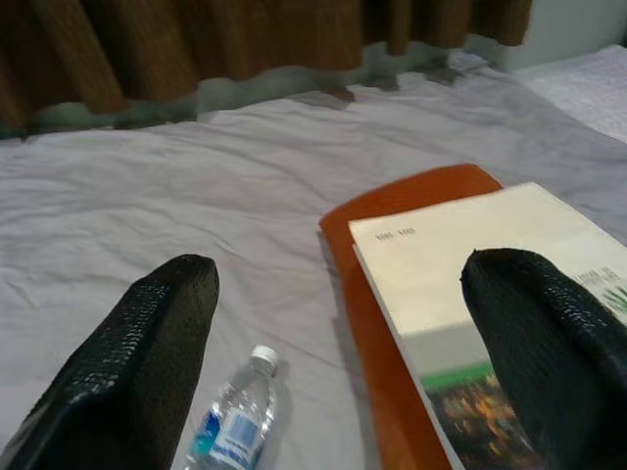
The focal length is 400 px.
Query: Tell me which of the spot at 481,134 and the spot at 170,441 is more distant from the lens.
Result: the spot at 481,134
Query: In terms of distance from the camera, by what margin does the spot at 194,49 exceed the spot at 346,330?
Result: 416 mm
Query: Please report the distance between the lens and the spot at 255,415.
Result: 353 mm
Query: Depth reading at the spot at 224,116?
Result: 921 mm
Query: What's the spatial distance between the spot at 481,134 and the spot at 224,116?
Result: 559 mm
Query: Estimate the distance between the camera and the spot at 315,383.
Result: 405 mm
